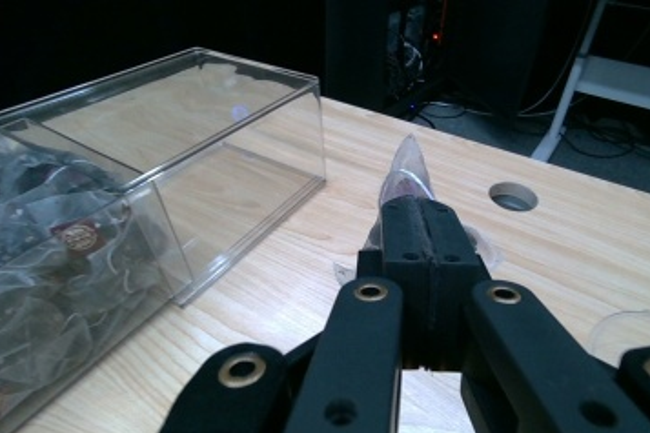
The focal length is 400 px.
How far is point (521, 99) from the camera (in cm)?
153.6
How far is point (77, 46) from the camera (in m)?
1.114
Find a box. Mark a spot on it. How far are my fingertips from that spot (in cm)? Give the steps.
Where the fingertips would meet: at (412, 241), depth ≈ 11.2 cm
Box: at (195, 126), depth ≈ 42.8 cm
Forward = object depth - fingertip depth = 42.8 - 11.2 = 31.6 cm
Right of the fingertips ≈ -21.1 cm
Down from the fingertips ≈ -10.6 cm
Distance = √(forward² + right² + down²) = √(31.6² + (-21.1)² + (-10.6)²) = 39.4 cm
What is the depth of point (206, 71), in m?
0.398
